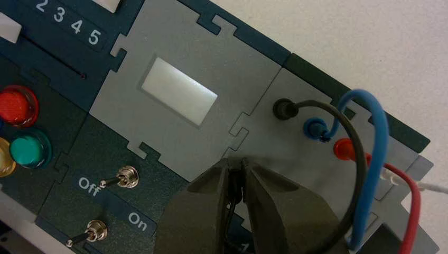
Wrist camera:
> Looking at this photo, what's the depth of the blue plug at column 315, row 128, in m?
It's about 0.140 m away.
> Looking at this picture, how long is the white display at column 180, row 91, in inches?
It comes to about 1.9 in.
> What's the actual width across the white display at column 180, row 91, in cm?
It measures about 2.4 cm.
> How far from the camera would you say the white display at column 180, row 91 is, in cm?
It's roughly 15.2 cm from the lens.
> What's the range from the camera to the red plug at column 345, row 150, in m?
0.138 m from the camera.
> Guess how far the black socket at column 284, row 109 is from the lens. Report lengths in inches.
It's 5.5 in away.
